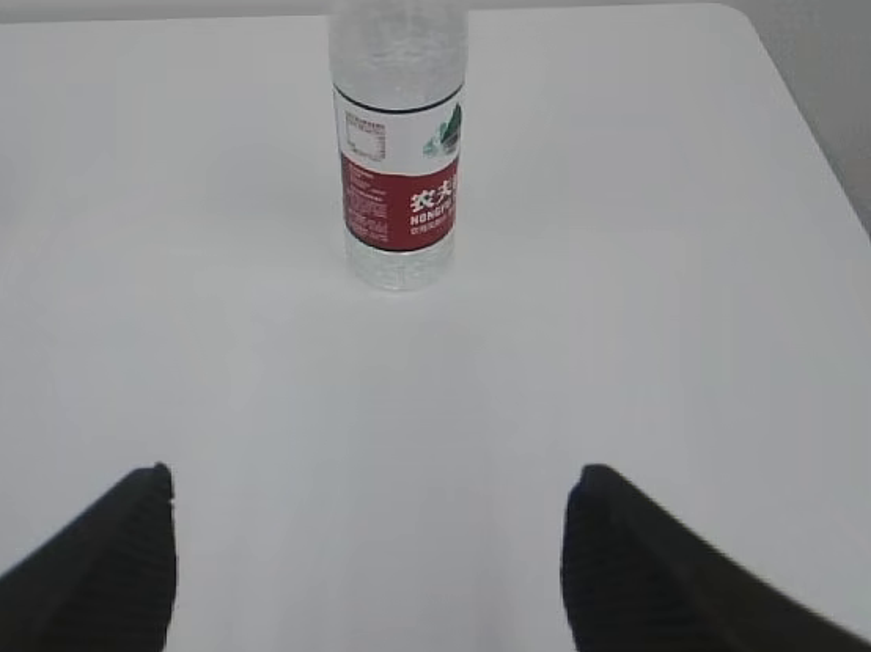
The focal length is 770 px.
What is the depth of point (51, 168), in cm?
51.3
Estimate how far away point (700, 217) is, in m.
0.468
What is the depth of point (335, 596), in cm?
33.3
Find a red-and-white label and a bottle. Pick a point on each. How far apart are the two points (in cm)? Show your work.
Red-and-white label: pixel (396, 154), depth ≈ 36.2 cm
Bottle: pixel (396, 33), depth ≈ 32.5 cm
Offset in the image plane ≈ 4.2 cm
Depth offset = 36.2 - 32.5 = 3.7 cm
Total distance = sqrt(offset in the image plane^2 + depth offset^2) = sqrt(4.2^2 + 3.7^2) = 5.6 cm
